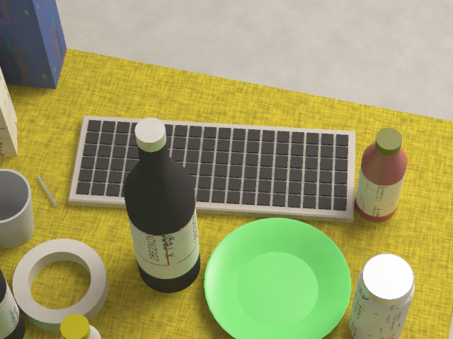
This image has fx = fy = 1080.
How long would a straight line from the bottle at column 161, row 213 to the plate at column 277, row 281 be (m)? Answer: 0.23
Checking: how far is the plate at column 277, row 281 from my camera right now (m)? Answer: 1.30
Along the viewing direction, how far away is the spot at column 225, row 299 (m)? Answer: 1.28
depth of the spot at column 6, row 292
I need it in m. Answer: 1.18
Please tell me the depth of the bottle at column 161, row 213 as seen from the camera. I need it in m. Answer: 1.14
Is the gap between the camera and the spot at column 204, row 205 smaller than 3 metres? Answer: Yes
